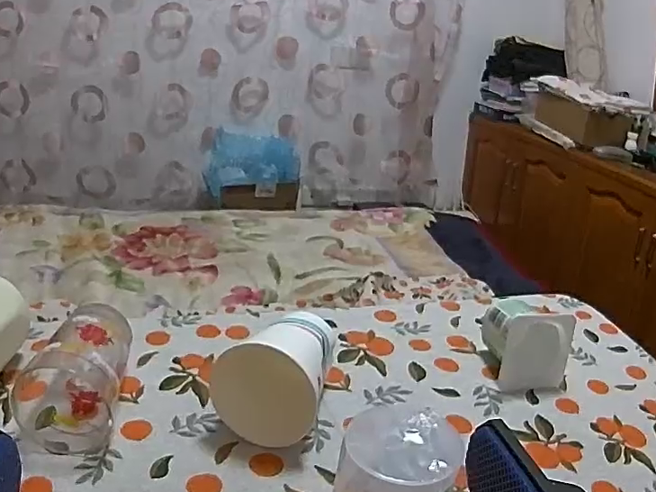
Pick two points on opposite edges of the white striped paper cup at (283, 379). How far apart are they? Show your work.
Physical span ~ 6.9 cm
Edges: (213, 361), (323, 389)
Span in pixels = sqrt((323 - 213)**2 + (389 - 361)**2) = 114 px
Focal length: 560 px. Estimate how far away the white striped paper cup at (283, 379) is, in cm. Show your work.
Depth = focal length * physical span / span in pixels = 560 * 6.9 / 114 = 33.9 cm
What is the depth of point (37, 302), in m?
1.054
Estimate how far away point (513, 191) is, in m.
2.016
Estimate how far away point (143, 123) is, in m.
2.138
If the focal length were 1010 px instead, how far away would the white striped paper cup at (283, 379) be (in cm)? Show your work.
Depth = focal length * physical span / span in pixels = 1010 * 6.9 / 114 = 61.1 cm
